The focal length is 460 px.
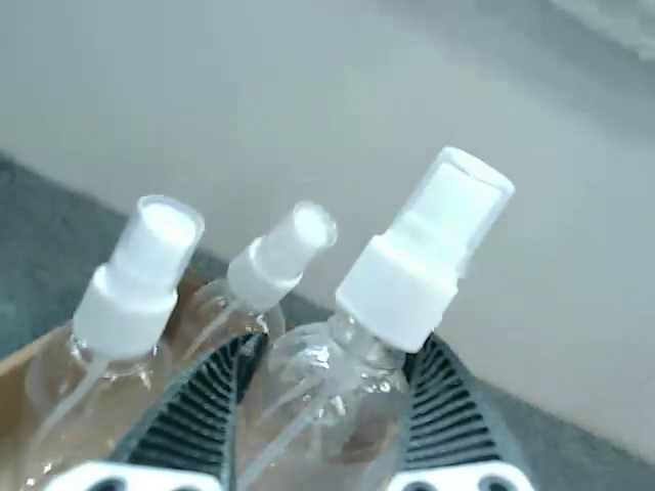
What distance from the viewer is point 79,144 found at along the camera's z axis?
324 mm

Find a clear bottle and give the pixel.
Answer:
(328, 389)

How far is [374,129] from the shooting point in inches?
11.36

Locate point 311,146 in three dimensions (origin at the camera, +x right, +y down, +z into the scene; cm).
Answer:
(-1.8, -6.5, 30.1)

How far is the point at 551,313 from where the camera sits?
1.092ft

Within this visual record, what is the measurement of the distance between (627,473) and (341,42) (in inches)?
14.57

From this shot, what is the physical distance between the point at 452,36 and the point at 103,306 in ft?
0.731

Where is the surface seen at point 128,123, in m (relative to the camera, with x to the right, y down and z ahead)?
(-0.142, -0.083, 0.312)

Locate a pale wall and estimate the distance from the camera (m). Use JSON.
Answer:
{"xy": [308, 92], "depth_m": 0.284}

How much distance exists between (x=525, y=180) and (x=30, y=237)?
309mm

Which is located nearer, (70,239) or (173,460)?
(173,460)

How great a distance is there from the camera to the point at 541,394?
37.1cm

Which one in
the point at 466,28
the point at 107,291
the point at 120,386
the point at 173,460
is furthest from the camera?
the point at 466,28

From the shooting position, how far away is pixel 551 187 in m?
0.288

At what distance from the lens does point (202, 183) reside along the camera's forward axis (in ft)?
1.074

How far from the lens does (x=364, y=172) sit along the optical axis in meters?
0.304

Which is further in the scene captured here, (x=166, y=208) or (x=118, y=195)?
(x=118, y=195)

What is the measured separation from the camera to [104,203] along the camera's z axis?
1.122 feet
